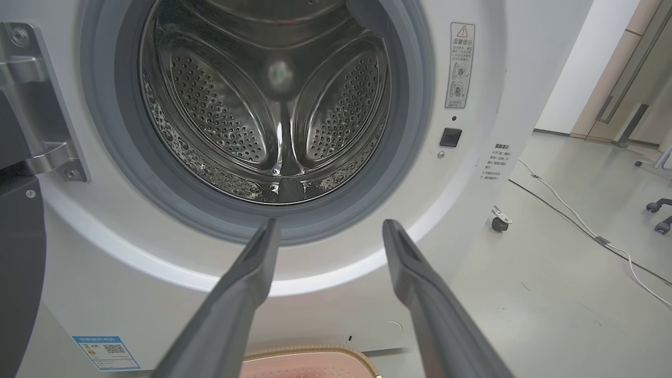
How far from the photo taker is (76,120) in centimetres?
22.7

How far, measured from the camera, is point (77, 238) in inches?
10.97

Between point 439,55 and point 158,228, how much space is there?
0.36m

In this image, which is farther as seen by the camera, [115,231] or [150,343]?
[150,343]

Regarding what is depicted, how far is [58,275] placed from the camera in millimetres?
298

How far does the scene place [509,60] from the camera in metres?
0.25

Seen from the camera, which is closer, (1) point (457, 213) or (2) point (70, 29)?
(2) point (70, 29)

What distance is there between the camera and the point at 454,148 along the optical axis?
0.30 metres

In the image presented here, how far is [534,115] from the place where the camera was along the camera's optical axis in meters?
0.28

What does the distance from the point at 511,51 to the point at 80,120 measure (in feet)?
1.36

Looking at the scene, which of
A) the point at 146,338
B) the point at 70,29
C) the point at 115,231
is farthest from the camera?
the point at 146,338

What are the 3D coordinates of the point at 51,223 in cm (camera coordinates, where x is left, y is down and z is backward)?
(31.6, 2.3, -26.6)

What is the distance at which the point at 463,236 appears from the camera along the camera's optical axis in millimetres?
373

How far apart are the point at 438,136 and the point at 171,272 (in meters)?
0.37

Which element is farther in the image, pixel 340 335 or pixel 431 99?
pixel 340 335

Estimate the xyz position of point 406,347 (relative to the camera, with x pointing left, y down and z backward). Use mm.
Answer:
(-155, 325, -569)

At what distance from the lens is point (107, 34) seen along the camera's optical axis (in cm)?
19.9

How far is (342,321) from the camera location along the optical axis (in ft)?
1.47

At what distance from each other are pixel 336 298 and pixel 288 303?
0.255 ft

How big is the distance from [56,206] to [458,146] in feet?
1.46

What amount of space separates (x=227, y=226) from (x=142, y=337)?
0.761 feet

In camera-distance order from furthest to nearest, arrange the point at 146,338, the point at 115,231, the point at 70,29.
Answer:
the point at 146,338 > the point at 115,231 > the point at 70,29

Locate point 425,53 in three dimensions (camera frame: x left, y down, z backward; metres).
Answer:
(-0.084, -0.142, -0.241)
